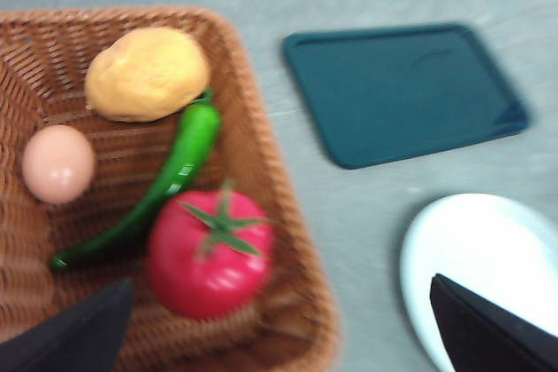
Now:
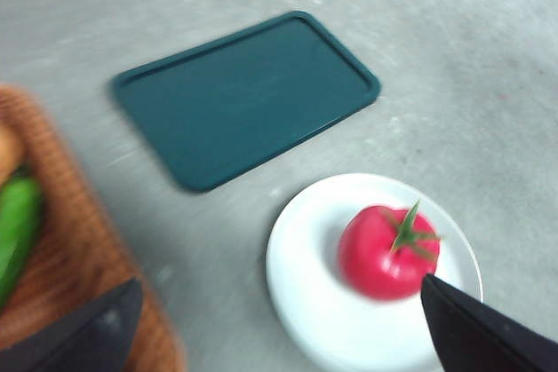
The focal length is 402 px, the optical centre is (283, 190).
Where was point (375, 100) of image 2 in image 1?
[521, 132]
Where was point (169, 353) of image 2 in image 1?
[330, 307]
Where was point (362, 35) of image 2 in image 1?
[520, 66]
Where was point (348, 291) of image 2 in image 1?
hidden
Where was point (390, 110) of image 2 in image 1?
[536, 146]
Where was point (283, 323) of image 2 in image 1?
[404, 317]
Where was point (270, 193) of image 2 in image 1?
[409, 190]
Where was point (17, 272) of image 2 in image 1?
[187, 187]
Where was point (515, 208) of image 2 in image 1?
out of view
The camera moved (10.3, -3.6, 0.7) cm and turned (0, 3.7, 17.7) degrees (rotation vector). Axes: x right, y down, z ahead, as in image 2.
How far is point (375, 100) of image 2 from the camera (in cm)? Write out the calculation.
Match in image 1: (521, 132)
Lens distortion: small
With the camera's turn undone = (521, 132) rotated by (0, -3.7, -17.7) degrees = (460, 70)
Shift in x = 460 - 375 = 85 px
Pixels from centre = 460 - 283 = 177 px
Depth = (focal length * move right - pixels from centre * move ahead) / shift = (402 * 10.3 - 177 * 0.7) / 85 = (4140.6 - 123.9) / 85 = 4016.7 / 85 = 47.3 cm
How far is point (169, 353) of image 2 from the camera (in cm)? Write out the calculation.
Match in image 1: (330, 307)
Lens distortion: small
With the camera's turn undone = (330, 307) rotated by (0, -3.7, -17.7) degrees = (337, 290)
Shift in x = 337 - 169 = 168 px
Pixels from centre = 337 - 283 = 54 px
Depth = (focal length * move right - pixels from centre * move ahead) / shift = (402 * 10.3 - 54 * 0.7) / 168 = (4140.6 - 37.8) / 168 = 4102.8 / 168 = 24.4 cm
